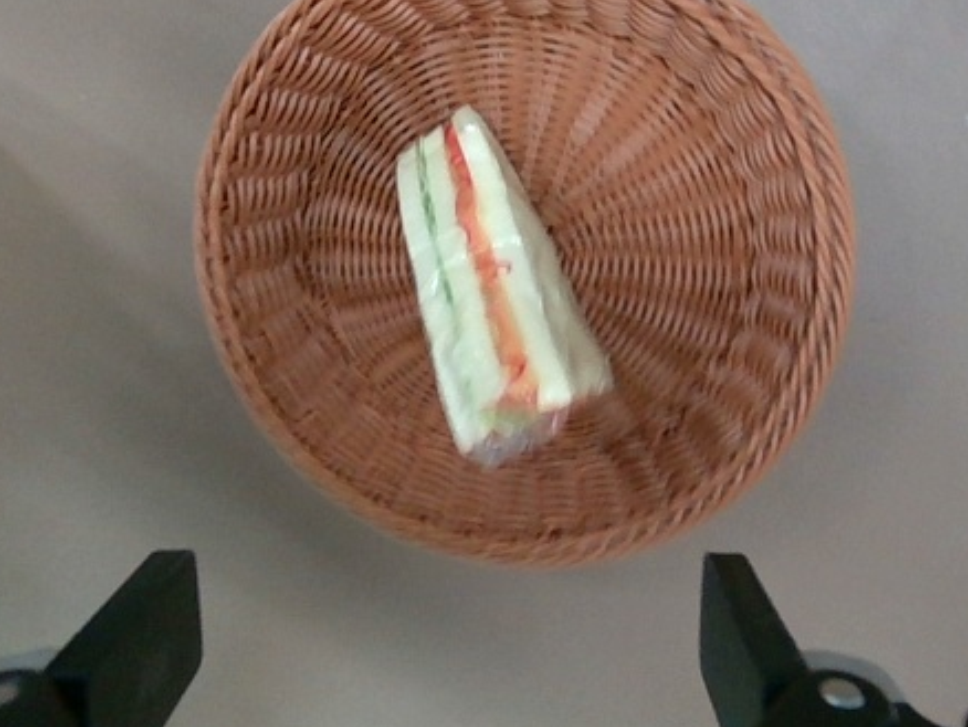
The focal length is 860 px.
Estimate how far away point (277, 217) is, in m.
0.419
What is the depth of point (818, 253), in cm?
35.5
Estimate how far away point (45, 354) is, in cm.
48.4
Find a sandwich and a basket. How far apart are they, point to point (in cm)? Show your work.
Sandwich: pixel (496, 288), depth ≈ 33.6 cm
Basket: pixel (737, 169), depth ≈ 39.2 cm
Difference across the image ≈ 12.2 cm
Depth difference = 39.2 − 33.6 = 5.6 cm
Total distance = √(difference across the image² + depth difference²) = √(12.2² + 5.6²) = 13.4 cm
